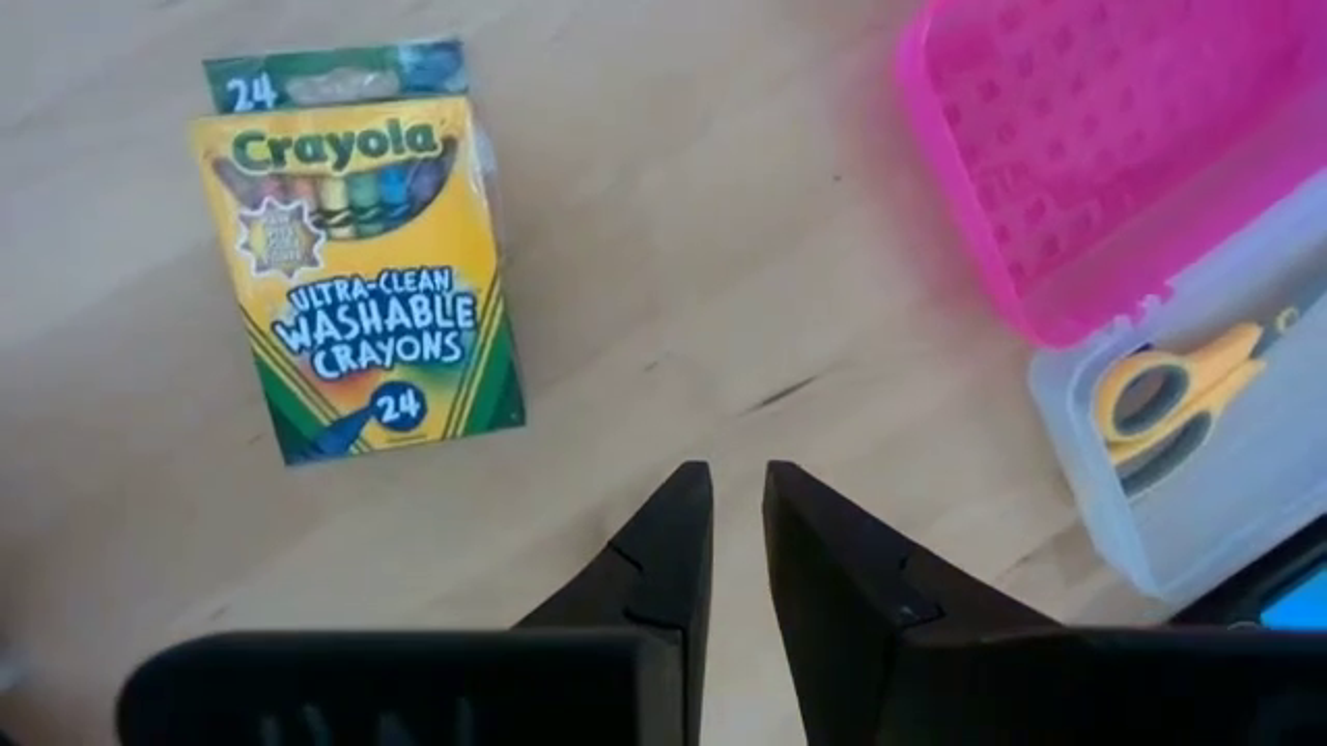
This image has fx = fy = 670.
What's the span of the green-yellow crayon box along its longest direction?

5 in

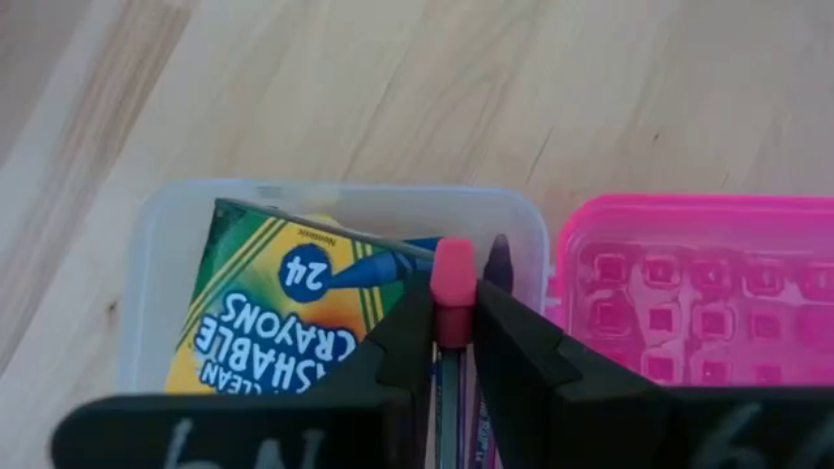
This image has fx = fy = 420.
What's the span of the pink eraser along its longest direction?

1 in

